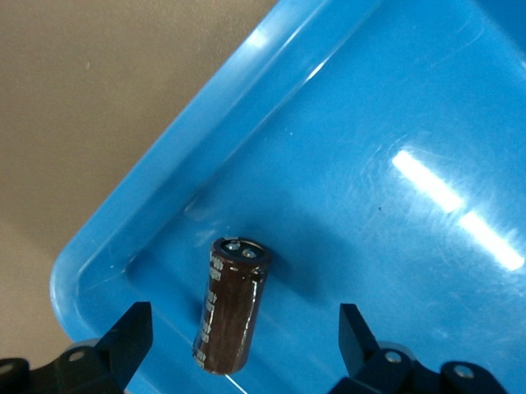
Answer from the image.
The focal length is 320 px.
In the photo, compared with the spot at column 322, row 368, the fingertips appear higher.
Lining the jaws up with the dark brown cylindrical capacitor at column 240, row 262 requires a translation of 0.0 in left and 1.5 in up.
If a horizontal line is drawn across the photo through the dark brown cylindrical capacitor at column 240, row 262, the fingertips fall below it.
